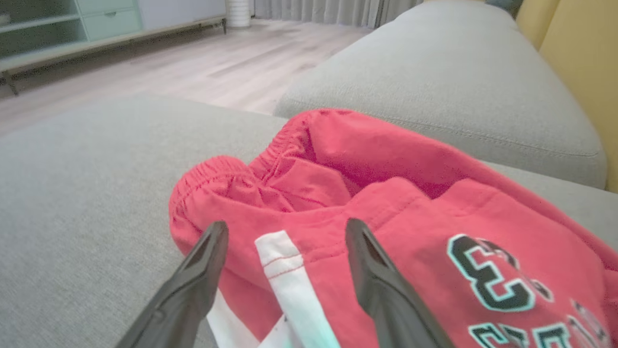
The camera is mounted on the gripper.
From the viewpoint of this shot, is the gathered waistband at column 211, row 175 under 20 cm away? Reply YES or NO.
YES
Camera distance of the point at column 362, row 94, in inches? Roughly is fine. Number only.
22
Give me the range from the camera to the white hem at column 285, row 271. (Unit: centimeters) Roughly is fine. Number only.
12
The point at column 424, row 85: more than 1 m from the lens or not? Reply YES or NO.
NO
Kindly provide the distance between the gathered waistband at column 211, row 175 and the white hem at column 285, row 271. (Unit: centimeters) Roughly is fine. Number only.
7
